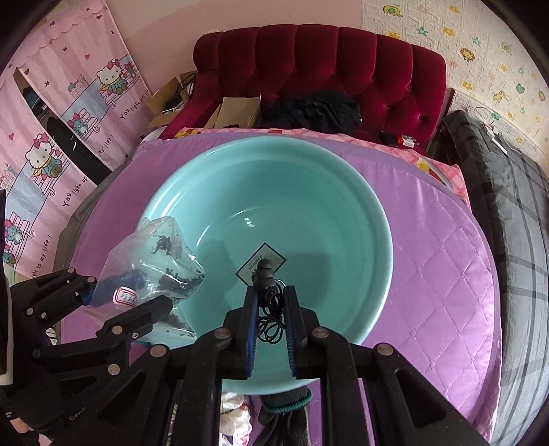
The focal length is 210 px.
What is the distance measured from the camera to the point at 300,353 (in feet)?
0.237

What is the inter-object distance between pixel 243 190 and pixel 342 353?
25.3 cm

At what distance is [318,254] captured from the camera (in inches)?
10.41

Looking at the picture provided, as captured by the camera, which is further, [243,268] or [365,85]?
[365,85]

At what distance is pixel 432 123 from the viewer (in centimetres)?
68.3

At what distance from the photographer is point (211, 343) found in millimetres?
73

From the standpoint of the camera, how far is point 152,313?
119mm

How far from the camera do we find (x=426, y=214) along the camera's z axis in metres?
0.262

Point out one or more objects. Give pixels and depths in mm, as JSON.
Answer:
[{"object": "basin", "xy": [343, 192], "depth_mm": 216}]

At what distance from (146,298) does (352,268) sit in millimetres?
195

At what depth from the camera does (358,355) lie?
7.0 cm

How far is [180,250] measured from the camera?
15.5 cm

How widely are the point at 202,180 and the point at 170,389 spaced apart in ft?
0.804

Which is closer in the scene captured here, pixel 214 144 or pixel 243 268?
pixel 243 268

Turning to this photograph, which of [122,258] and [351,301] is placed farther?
[351,301]

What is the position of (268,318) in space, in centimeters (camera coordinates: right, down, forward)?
(-0.1, 4.7, 11.8)

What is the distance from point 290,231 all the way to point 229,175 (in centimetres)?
11.1

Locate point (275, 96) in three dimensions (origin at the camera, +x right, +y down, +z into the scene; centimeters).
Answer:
(2.3, -67.4, 84.6)
